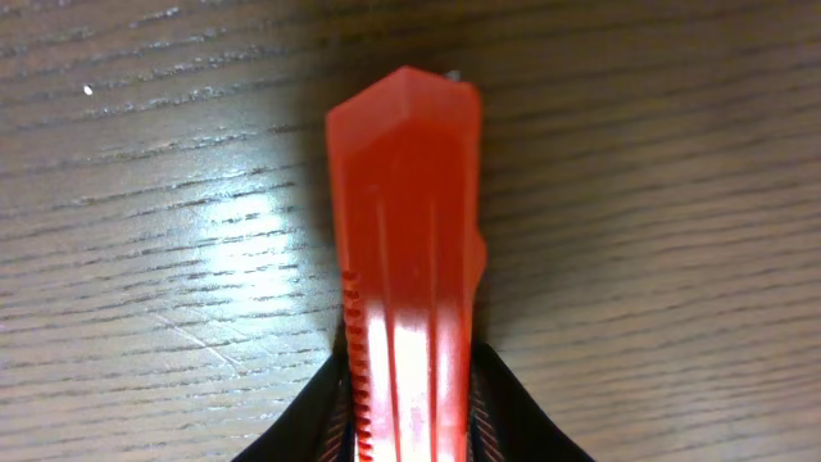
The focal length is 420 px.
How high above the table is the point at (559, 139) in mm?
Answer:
Approx. 0 mm.
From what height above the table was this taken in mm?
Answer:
Approx. 71 mm.
